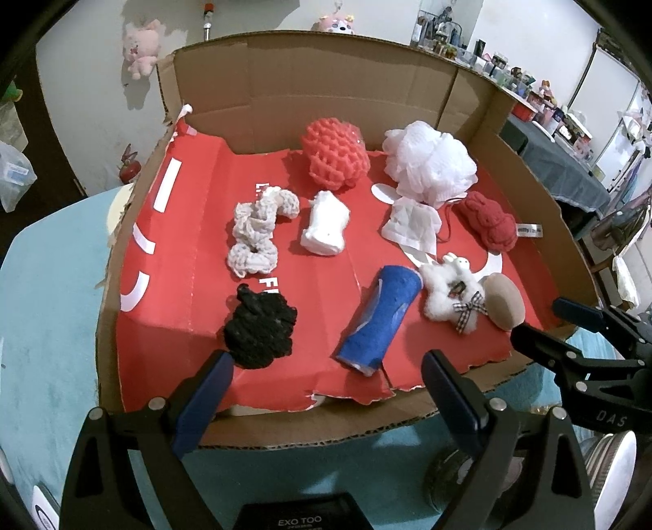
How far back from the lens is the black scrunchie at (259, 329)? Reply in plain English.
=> The estimated depth of the black scrunchie at (259, 329) from the camera is 4.8 in.
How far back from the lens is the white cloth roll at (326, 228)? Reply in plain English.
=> The estimated depth of the white cloth roll at (326, 228) from the camera is 6.6 in.
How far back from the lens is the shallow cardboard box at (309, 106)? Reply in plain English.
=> The estimated depth of the shallow cardboard box at (309, 106) from the camera is 7.9 in.
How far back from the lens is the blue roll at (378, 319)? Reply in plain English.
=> The estimated depth of the blue roll at (378, 319) from the camera is 5.7 in.
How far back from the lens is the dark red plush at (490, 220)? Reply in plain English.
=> The estimated depth of the dark red plush at (490, 220) from the camera is 7.9 in.
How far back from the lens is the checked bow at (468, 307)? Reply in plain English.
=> The estimated depth of the checked bow at (468, 307) from the camera is 6.3 in.
